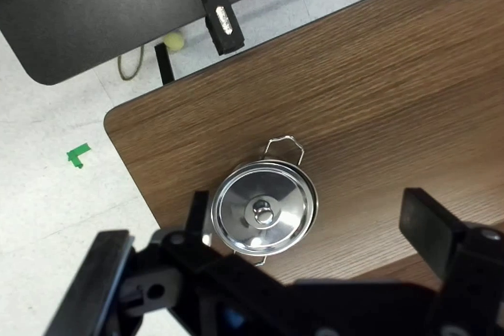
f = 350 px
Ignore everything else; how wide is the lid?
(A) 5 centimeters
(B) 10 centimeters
B
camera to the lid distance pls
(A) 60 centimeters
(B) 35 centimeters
B
